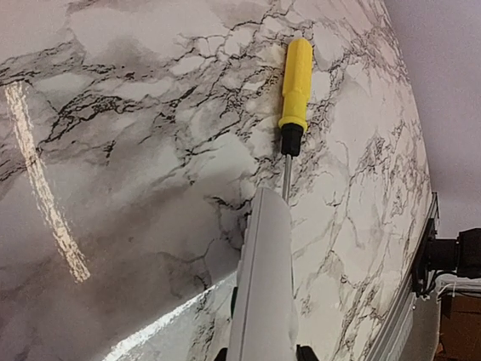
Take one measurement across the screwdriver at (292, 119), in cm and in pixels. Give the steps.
Actual size ≈ 1.7 cm
Edge pixels: (280, 119), (306, 121)
Size in pixels = √((306 − 280)² + (121 − 119)²) = 26 px
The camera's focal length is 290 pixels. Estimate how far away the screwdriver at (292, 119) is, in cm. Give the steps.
Depth = focal length × actual size ÷ size in pixels = 290 × 1.7 ÷ 26 = 19.0 cm
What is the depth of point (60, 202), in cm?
9.2
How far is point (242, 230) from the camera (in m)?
0.16
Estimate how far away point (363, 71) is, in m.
0.31
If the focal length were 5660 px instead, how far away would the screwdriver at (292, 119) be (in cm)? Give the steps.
Depth = focal length × actual size ÷ size in pixels = 5660 × 1.7 ÷ 26 = 370.1 cm
